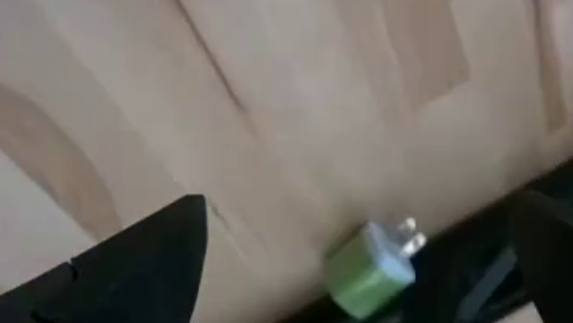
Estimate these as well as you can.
Please report the distance between the lens and the light green plug near (371, 263). Tell me briefly. 24 centimetres.
In this photo, does point (548, 61) lie less than 10 centimetres from the point the shot was taken from? no
From the camera, how far is point (438, 16)? Tell me briefly. About 21 centimetres from the camera.
Tell me the distance between the light green plug near (371, 263) and point (93, 315). Tell me briefly. Looks like 19 centimetres.
Could you check which is nearer to the camera, point (279, 269) or point (74, 140)? Tell me briefly. Pretty sure it's point (74, 140).
